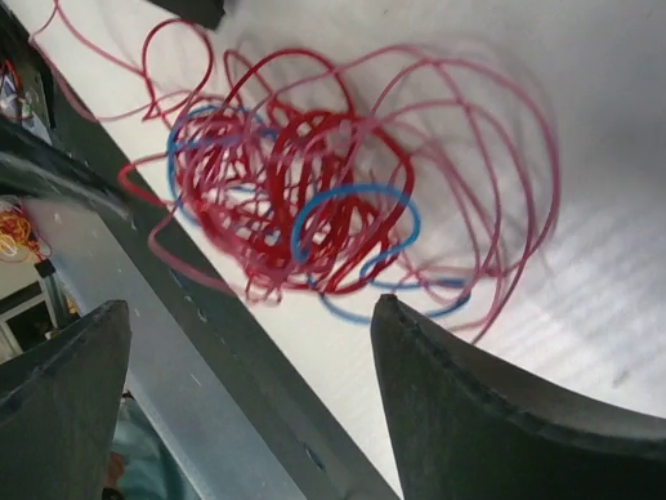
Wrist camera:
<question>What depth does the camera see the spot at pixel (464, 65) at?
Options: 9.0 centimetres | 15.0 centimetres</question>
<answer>15.0 centimetres</answer>
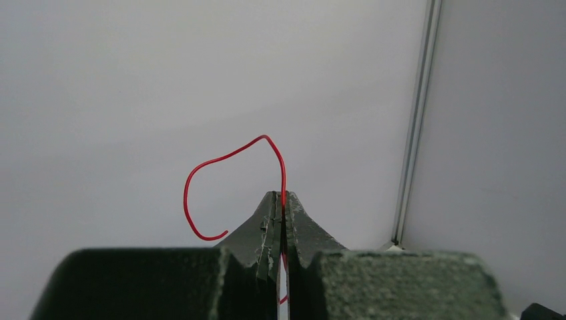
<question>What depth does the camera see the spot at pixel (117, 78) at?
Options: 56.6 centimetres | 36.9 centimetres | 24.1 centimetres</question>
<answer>36.9 centimetres</answer>
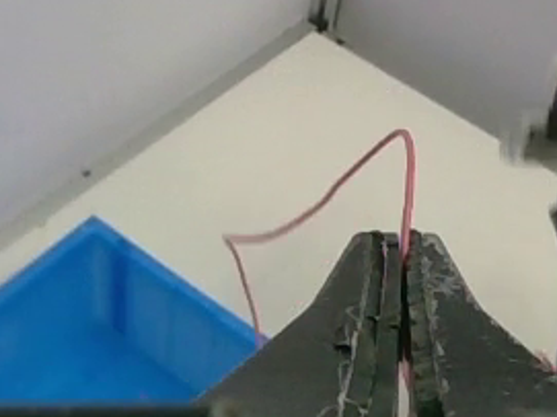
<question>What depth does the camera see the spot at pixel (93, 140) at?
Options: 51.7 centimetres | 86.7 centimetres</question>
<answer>86.7 centimetres</answer>
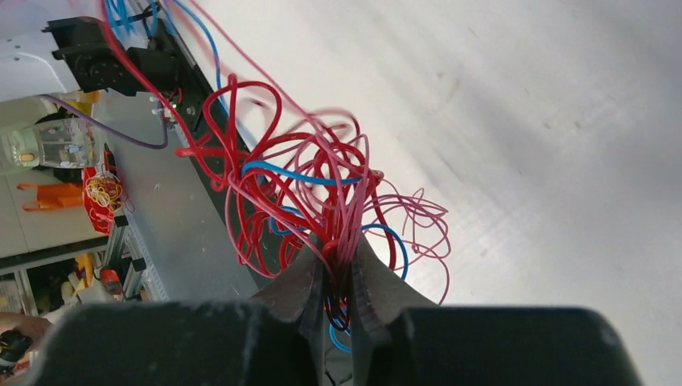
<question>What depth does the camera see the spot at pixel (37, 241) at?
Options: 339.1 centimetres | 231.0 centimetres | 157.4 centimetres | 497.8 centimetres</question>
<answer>231.0 centimetres</answer>
